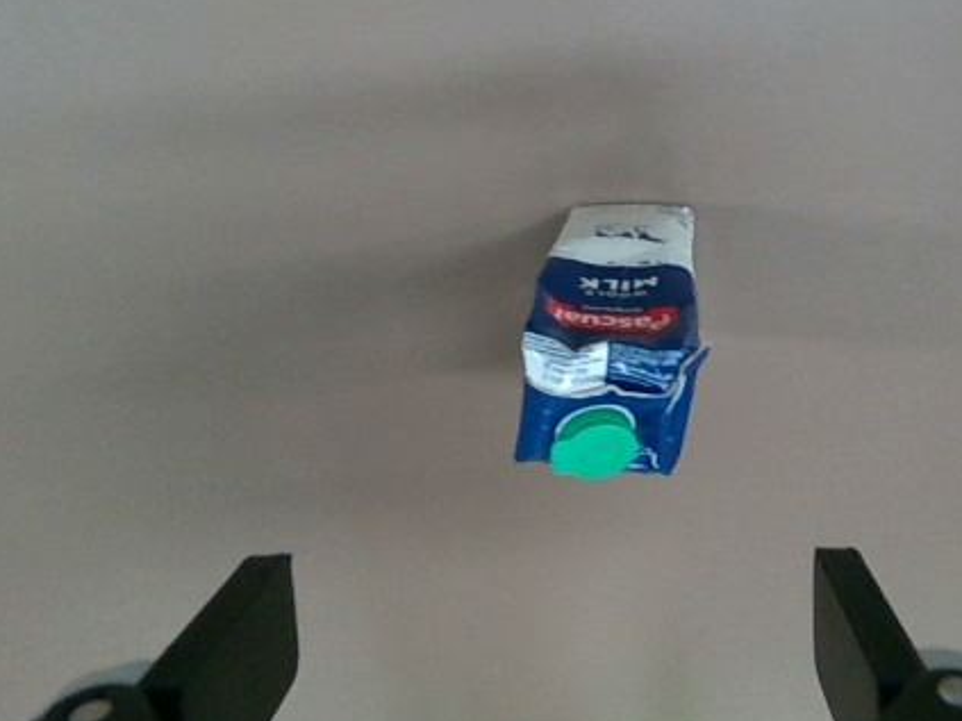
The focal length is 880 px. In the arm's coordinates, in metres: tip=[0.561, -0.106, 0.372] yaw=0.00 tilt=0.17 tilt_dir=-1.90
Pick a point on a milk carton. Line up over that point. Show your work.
Milk carton: at (612, 344)
Going straight down, the gripper lands at: (622, 173)
Gap right in the picture: about 0.003 m
Gap up in the picture: about -0.029 m
Picture right, in the arm's axes = (cos(yaw), sin(yaw)) = (cos(0.00), sin(0.00)) = (1.000, 0.000)
Picture up, in the arm's axes = (-sin(yaw), cos(yaw)) = (0.000, 1.000)
Move = gap right * picture right + gap up * picture up = 0.003 * (1.000, 0.000) + (-0.029) * (0.000, 1.000) = (0.003, -0.029) m
New position = tip + move = (0.561, -0.106) + (0.003, -0.029) = (0.564, -0.135) m
Distance to move = sqrt(0.003^2 + (-0.029)^2) = 0.029 m
Lined up already (within 0.02 m)? 0.029 >= 0.02, so no
